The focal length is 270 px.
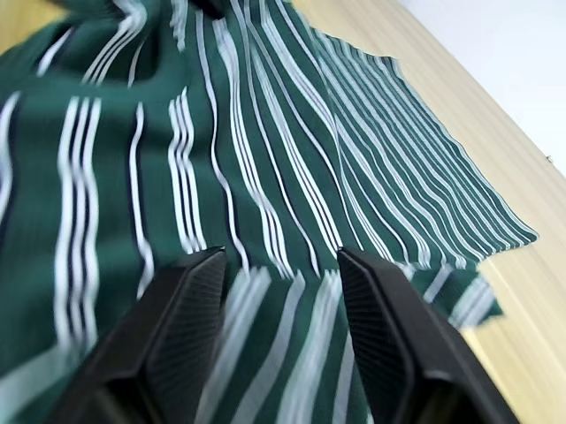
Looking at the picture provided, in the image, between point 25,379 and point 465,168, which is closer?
point 25,379

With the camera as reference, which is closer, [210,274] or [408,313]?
[408,313]

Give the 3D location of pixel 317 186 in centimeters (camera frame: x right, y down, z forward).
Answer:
(2.3, -2.6, 16.6)

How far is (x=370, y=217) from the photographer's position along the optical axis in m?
0.18

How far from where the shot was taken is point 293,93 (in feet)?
0.67

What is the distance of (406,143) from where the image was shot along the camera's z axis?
10.91 inches

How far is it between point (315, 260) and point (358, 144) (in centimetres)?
13.9

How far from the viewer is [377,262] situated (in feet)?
0.25

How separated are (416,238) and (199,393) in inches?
6.69

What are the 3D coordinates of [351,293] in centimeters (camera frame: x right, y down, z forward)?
(2.1, 2.0, 8.1)

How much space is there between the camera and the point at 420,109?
1.129 ft

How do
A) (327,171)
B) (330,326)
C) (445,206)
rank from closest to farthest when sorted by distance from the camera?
(330,326)
(327,171)
(445,206)

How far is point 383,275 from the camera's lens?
0.230 feet

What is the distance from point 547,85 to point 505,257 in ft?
1.73

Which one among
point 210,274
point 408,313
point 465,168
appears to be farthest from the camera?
point 465,168

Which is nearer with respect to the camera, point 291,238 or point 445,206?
point 291,238

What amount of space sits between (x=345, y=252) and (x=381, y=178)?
0.488 ft

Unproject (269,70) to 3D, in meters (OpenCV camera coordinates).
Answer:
(-0.009, -0.121, 0.205)

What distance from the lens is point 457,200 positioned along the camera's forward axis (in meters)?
0.26

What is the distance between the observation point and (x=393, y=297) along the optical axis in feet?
0.21

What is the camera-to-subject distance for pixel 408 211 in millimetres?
206

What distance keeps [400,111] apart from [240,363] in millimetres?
325

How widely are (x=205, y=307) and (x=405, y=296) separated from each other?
5.4 centimetres
